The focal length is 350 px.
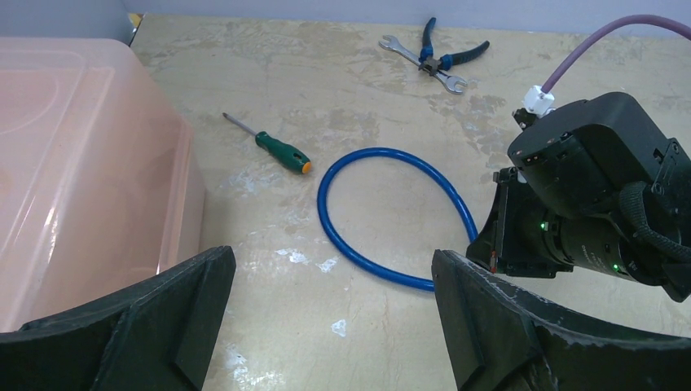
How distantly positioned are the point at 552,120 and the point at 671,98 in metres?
0.556

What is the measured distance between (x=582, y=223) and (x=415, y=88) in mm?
378

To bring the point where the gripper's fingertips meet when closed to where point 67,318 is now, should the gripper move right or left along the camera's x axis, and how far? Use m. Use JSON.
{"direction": "left", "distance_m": 0.053}

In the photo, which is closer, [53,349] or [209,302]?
[53,349]

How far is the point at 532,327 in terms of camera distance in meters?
0.071

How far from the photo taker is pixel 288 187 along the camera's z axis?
0.448 m

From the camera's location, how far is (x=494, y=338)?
0.087 metres

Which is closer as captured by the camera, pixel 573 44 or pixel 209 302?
pixel 209 302

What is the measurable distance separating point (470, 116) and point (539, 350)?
509mm

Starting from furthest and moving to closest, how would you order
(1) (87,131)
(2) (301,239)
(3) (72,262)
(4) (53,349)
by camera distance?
(2) (301,239) > (1) (87,131) > (3) (72,262) > (4) (53,349)

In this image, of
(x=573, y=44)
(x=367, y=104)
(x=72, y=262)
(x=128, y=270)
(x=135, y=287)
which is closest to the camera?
(x=135, y=287)

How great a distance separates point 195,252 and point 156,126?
5.58 inches

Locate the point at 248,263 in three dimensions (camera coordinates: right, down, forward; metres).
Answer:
(-0.117, 0.074, 0.396)

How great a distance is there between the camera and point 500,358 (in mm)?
83

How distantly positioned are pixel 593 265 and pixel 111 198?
0.323m

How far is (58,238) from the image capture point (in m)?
0.187

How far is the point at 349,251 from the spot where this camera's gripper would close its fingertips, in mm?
256

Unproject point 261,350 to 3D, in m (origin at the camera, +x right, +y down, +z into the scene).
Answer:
(-0.090, 0.154, 0.353)

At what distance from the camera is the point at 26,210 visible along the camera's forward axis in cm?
18.7

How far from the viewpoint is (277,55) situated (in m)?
0.572

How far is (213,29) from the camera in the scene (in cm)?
59.5

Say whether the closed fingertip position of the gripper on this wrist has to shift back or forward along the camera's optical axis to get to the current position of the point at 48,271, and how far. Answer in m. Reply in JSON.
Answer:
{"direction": "forward", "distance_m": 0.031}

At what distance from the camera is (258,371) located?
34.3 centimetres

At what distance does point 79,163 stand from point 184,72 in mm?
389

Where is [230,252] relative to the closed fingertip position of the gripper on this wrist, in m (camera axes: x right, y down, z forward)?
(-0.042, -0.002, -0.002)

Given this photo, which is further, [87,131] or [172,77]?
[172,77]

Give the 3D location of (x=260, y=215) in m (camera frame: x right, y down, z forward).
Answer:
(-0.110, 0.021, 0.427)
